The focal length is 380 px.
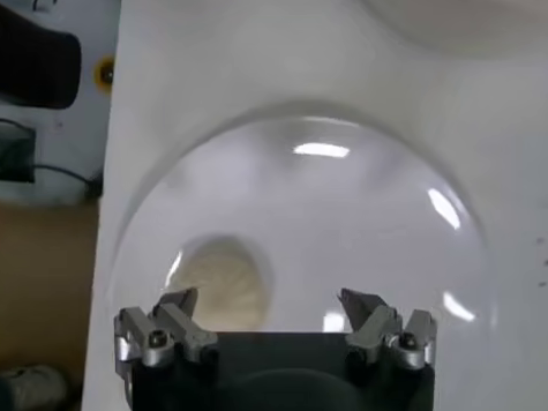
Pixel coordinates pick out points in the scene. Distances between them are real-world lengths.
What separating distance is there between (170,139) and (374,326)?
0.23 metres

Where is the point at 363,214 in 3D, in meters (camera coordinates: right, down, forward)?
(0.077, 0.008, 0.332)

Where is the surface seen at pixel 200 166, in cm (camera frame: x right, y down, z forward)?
(-6.1, -3.1, 30.5)

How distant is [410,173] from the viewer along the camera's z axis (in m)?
0.33

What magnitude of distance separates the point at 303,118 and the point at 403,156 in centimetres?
9.1

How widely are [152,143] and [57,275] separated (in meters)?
0.90

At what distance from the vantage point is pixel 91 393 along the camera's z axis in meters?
0.31

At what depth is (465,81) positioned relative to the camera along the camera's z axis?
346 mm

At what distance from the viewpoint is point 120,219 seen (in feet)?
1.04

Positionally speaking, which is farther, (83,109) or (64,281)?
(64,281)

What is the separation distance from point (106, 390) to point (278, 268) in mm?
178

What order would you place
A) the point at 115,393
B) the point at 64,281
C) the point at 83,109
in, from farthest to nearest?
the point at 64,281, the point at 83,109, the point at 115,393

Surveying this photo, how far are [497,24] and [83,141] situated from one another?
765 mm

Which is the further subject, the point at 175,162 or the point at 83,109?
the point at 83,109

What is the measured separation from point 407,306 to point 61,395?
3.372 feet

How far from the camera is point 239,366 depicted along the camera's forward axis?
0.14m

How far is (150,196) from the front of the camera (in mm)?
308

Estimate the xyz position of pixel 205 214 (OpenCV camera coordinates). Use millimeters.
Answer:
(-58, 7, 317)

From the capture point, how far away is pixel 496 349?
0.34m

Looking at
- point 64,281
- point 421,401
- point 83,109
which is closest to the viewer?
point 421,401

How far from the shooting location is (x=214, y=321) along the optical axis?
31.9 centimetres

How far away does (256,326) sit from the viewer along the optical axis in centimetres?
32.3

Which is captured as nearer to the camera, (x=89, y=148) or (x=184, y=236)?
(x=184, y=236)
